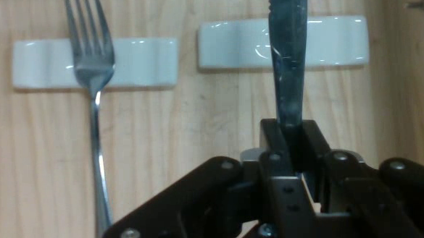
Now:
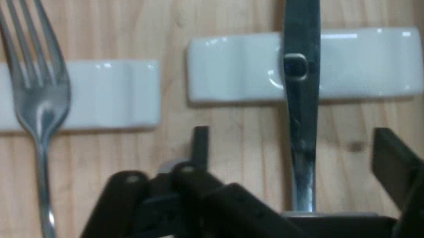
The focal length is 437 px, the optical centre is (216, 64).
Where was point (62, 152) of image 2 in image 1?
[106, 103]
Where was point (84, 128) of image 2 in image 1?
[123, 86]
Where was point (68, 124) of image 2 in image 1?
[112, 83]
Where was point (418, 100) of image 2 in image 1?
[366, 67]
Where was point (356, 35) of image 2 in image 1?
[321, 21]
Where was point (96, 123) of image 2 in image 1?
[132, 82]
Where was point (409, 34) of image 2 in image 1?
[360, 20]
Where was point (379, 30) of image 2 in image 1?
[336, 18]
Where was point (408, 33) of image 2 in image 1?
[359, 20]
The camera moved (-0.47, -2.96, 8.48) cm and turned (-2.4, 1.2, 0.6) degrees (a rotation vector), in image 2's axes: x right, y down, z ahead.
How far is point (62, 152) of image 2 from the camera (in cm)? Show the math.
Same point in image 1: (106, 103)
Lens distortion: small
Without the rotation = (106, 103) rotated by (2.4, -1.2, -0.6) degrees = (97, 86)
Shift in y = 86 − 152 = -66 px
Pixels from centre = 86 − 64 = 22 px
Depth = (focal length × move down − pixels from centre × move ahead) / shift = (437 × (-2.96) − 22 × 8.48) / (-66) = (-1293.52 − 186.56) / (-66) = -1480.08 / (-66) = 22.4 cm
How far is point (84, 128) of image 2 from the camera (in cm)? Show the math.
Same point in image 1: (123, 86)
Lens distortion: small
Without the rotation = (123, 86) rotated by (2.4, -1.2, -0.6) degrees = (114, 69)
Shift in y = 69 − 128 = -59 px
Pixels from centre = 69 − 64 = 5 px
Depth = (focal length × move down − pixels from centre × move ahead) / shift = (437 × (-2.96) − 5 × 8.48) / (-59) = (-1293.52 − 42.4) / (-59) = -1335.92 / (-59) = 22.6 cm
